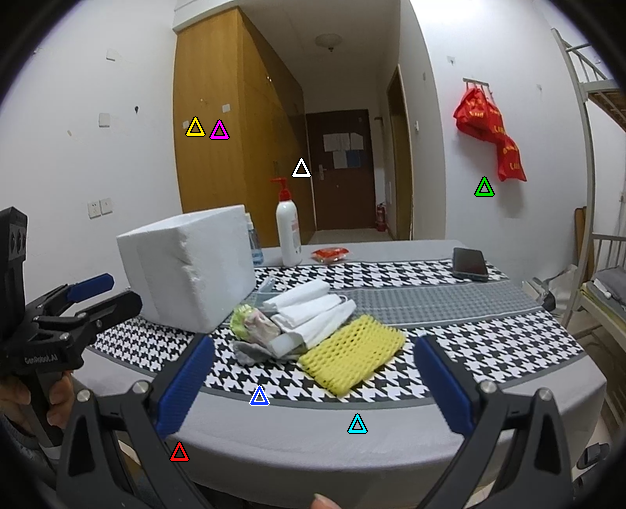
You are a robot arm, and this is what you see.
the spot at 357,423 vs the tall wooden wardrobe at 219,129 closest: the spot at 357,423
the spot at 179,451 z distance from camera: 0.16 m
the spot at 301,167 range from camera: 3.22 m
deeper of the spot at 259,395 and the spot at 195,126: the spot at 195,126
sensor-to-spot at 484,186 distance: 1.15 m
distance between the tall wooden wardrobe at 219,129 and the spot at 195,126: 0.23 m
